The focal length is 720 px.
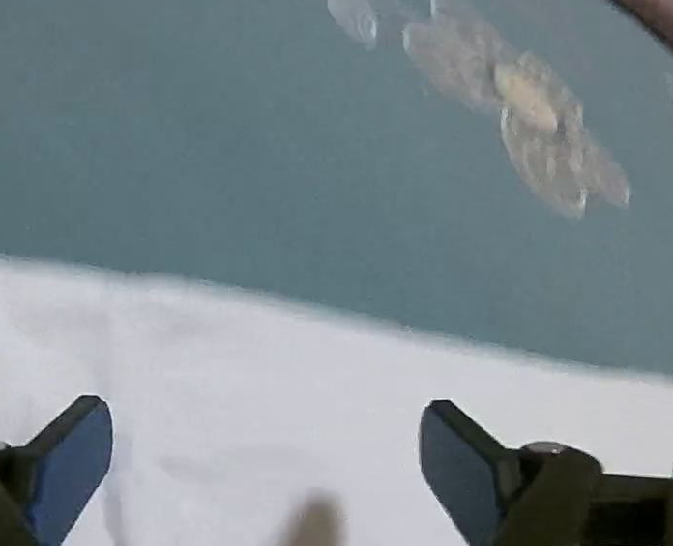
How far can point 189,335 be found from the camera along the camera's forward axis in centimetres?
18.7

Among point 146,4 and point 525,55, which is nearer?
point 146,4

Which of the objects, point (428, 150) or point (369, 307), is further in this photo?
point (428, 150)

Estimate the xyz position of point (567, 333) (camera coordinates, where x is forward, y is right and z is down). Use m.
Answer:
(0.292, 0.097, 0.026)

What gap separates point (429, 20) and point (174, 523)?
354 mm

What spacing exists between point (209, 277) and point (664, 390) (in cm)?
22.0

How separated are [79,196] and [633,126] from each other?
1.521ft

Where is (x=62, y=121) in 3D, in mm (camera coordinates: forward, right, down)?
(209, -85, -47)

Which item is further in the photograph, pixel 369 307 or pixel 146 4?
pixel 146 4

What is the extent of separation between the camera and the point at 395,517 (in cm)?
18.6

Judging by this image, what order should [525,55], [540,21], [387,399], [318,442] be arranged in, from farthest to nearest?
[540,21]
[525,55]
[387,399]
[318,442]

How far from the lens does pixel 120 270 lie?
0.190 meters

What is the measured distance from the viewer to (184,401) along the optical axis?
0.172m

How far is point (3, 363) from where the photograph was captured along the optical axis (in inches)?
6.03

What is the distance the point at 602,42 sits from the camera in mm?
648

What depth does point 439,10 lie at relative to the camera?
43.8cm

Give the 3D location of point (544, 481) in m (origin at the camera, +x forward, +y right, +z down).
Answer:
(0.097, 0.030, 0.030)

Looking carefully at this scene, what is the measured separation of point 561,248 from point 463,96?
10.2 cm

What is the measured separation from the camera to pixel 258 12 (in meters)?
0.314

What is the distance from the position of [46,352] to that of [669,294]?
340 mm

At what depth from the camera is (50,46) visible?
8.87 inches

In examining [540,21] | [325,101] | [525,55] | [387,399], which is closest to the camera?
[387,399]

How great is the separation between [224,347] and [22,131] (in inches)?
3.51
